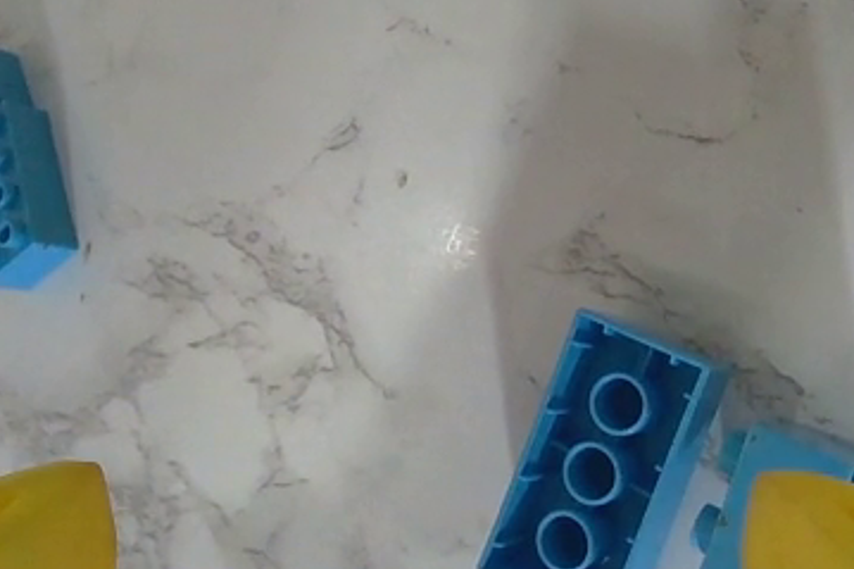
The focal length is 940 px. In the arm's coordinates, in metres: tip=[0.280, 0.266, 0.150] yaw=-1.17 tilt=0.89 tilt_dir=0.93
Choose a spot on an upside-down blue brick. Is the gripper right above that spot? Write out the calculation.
Upside-down blue brick: at (600, 474)
Where the gripper would land: (760, 479)
Error right in the picture ~ -0.030 m
Error up in the picture ~ 0.001 m
Picture right, in the arm's axes = (cos(yaw), sin(yaw)) = (cos(-1.17), sin(-1.17)) = (0.390, -0.921)
Picture up, in the arm's axes = (-sin(yaw), cos(yaw)) = (0.921, 0.390)
Move = error right * picture right + error up * picture up = -0.030 * (0.390, -0.921) + 0.001 * (0.921, 0.390) = (-0.011, 0.028) m
Goal = tip + move = (0.280, 0.266) + (-0.011, 0.028) = (0.269, 0.294) m
Length of the move = sqrt((-0.011)**2 + 0.028**2) = 0.030 m
Lined up (within 0.02 m)? 0.030 >= 0.02, so no
